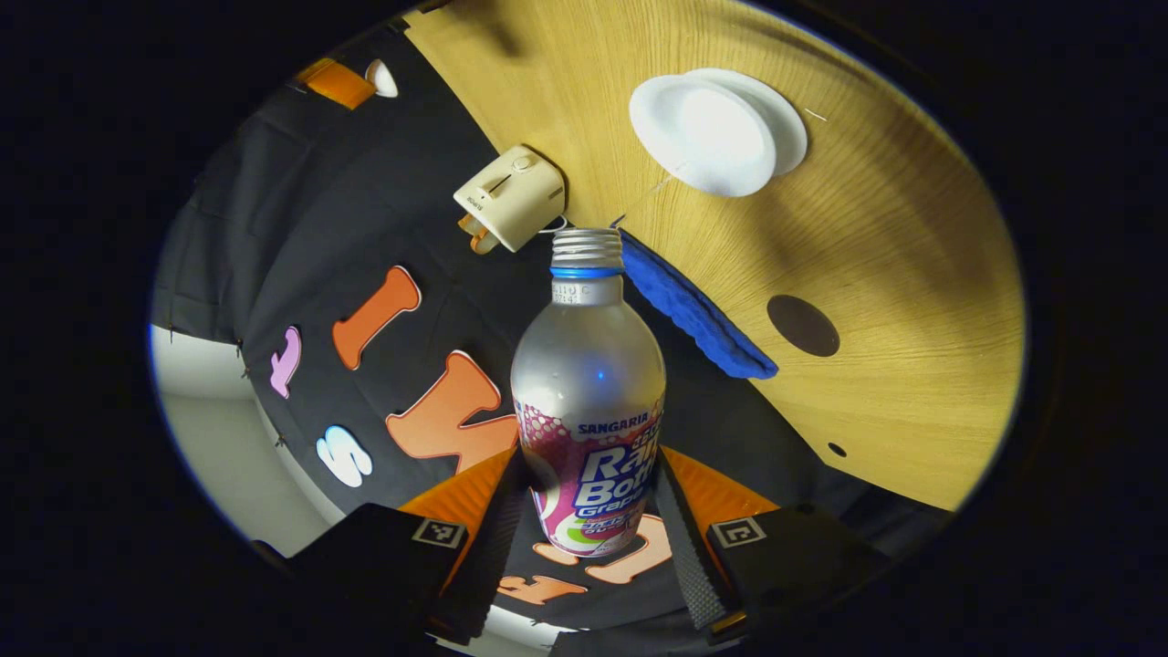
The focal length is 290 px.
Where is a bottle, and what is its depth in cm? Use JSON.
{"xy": [586, 366], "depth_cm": 8.7}
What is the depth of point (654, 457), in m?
0.120
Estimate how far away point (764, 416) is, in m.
0.466
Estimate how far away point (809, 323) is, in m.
0.237
